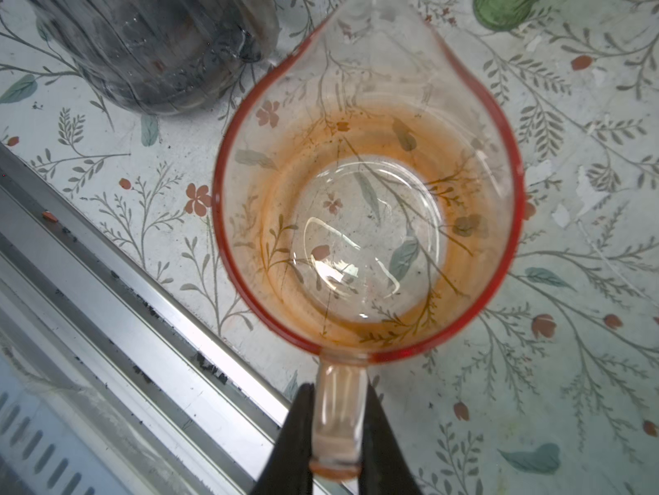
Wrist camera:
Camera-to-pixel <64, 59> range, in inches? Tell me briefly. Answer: Pixel <64, 59> is at a depth of 7.4in.
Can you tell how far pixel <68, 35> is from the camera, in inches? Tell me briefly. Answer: Pixel <68, 35> sits 4.8in from the camera.
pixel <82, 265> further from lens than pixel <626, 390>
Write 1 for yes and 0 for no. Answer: 1
